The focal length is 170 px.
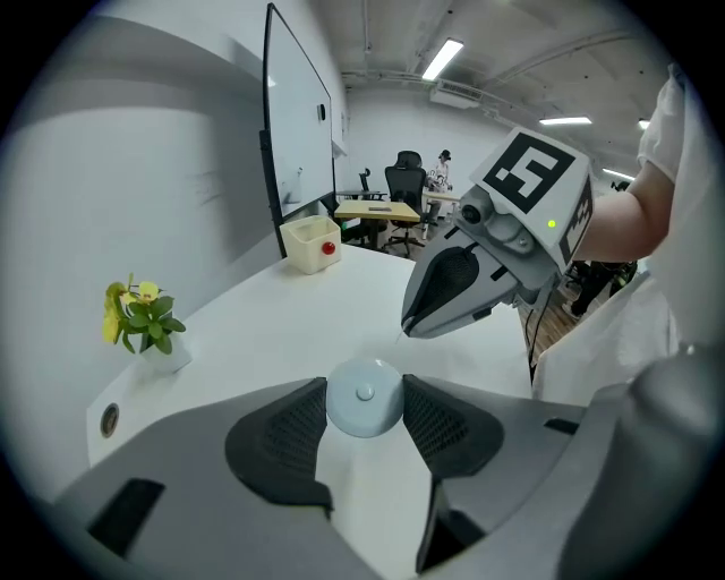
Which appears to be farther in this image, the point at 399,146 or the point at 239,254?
the point at 399,146

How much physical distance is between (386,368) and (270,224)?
46.90 inches

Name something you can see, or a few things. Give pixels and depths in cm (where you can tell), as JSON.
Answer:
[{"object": "small round pale-blue tape measure", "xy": [364, 407], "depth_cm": 8.4}, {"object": "whiteboard", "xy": [300, 124]}]

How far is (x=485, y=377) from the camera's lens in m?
0.20

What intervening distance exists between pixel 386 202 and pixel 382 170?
117.96 inches

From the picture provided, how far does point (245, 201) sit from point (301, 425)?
104.1cm

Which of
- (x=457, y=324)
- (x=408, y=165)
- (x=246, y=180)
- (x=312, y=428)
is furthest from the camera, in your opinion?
(x=408, y=165)

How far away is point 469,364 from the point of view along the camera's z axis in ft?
0.70

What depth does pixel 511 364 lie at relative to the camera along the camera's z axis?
205 mm

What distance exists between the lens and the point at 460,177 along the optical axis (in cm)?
359.2

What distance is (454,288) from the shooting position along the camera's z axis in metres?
0.13

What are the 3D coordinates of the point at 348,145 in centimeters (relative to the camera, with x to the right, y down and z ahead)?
(-37.0, -358.8, 348.7)

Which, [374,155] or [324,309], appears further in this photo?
[374,155]

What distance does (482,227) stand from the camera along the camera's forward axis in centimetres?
11.7

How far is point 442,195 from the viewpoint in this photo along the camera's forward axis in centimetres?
260.9

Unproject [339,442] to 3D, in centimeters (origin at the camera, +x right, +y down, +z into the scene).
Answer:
(-2.5, 16.2, 14.4)

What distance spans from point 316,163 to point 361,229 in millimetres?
981

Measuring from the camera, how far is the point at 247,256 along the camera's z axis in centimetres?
81.4
